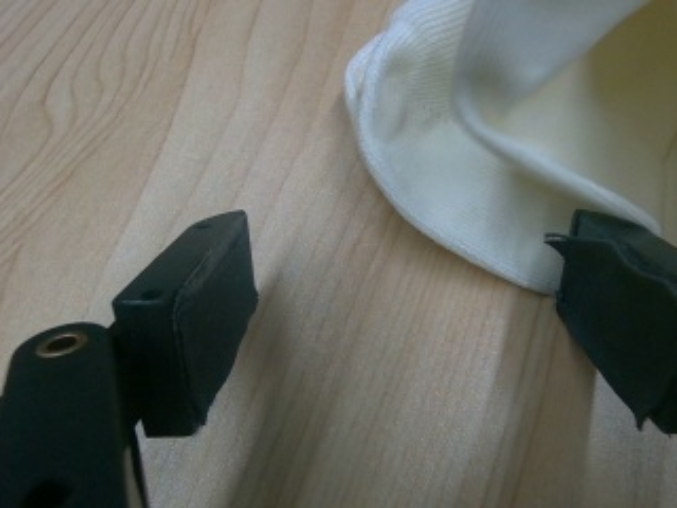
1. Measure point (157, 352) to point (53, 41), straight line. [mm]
128 mm
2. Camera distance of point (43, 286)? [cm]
11.1 cm
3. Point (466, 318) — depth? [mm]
100 mm
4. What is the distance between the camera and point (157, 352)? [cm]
6.8 cm
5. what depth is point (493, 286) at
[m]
0.102 m
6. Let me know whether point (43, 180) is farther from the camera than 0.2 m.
no
